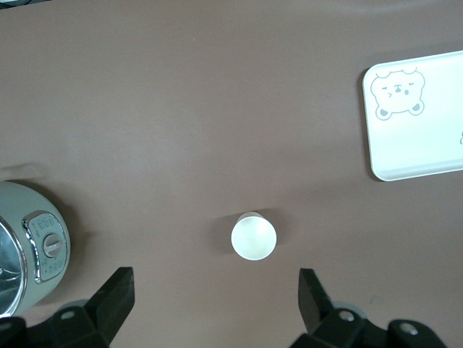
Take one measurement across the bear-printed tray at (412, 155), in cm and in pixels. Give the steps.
Actual span ≈ 22.2 cm
Opposite edges: (411, 59), (423, 175)
Span in pixels = √((423 - 411)² + (175 - 59)²) = 117 px
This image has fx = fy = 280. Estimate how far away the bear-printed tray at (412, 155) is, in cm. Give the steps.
Distance = focal length × actual span / span in pixels = 280 × 22.2 / 117 = 53.1 cm
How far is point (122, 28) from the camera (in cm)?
52.2
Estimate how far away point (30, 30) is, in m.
0.523
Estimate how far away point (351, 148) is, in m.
0.543
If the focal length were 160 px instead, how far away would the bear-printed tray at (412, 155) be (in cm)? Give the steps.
Distance = focal length × actual span / span in pixels = 160 × 22.2 / 117 = 30.4 cm
